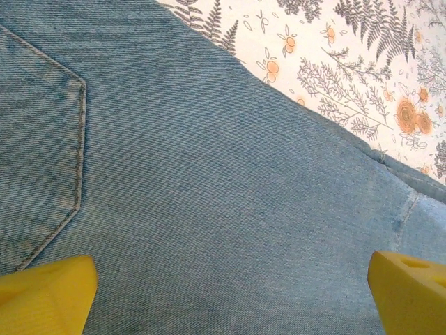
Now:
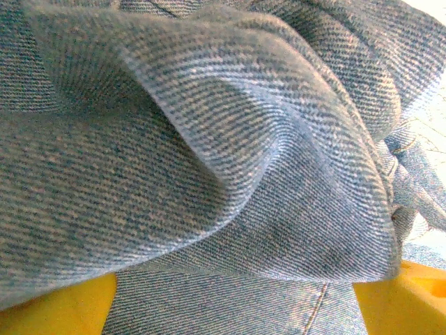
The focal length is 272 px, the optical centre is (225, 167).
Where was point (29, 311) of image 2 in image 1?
on the gripper
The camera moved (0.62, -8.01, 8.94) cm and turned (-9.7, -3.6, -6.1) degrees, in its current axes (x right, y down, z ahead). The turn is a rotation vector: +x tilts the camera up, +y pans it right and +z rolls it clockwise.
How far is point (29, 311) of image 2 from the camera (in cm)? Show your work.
Same point in image 1: it moves with the camera, so can't triangulate
Estimated depth ≈ 6.0 cm
